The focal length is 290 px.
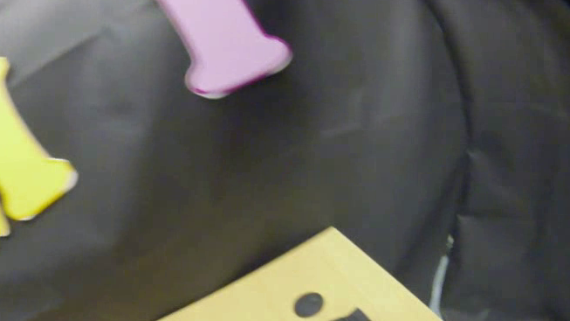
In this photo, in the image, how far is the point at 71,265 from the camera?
1.069ft

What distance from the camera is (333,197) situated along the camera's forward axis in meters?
0.521

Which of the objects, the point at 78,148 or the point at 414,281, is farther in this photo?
the point at 414,281

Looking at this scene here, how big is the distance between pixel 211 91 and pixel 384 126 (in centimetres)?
32.1

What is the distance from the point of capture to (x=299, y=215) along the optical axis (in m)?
0.502

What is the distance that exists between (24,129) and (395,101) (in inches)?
24.62

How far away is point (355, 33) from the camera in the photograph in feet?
1.455

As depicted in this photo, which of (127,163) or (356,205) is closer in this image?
(127,163)

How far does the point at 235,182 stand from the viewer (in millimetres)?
430

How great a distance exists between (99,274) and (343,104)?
529 mm

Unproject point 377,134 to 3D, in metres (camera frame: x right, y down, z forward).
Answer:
(0.176, -0.064, 0.516)

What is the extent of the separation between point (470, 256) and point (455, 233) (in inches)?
4.09

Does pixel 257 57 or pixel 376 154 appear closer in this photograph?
pixel 257 57

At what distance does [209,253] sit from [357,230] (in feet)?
1.035

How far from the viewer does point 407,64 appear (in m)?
0.486

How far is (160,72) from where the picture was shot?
13.55 inches

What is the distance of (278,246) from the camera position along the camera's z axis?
1.643 feet

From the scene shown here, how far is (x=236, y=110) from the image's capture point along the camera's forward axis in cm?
40.4

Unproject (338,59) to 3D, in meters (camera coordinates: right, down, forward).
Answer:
(0.093, -0.199, 0.449)

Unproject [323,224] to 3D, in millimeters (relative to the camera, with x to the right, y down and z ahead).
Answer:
(77, 139, 531)

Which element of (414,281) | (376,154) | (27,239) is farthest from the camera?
(414,281)

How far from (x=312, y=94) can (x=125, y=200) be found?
1.128 feet

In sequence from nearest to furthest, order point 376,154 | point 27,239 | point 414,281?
point 27,239 < point 376,154 < point 414,281
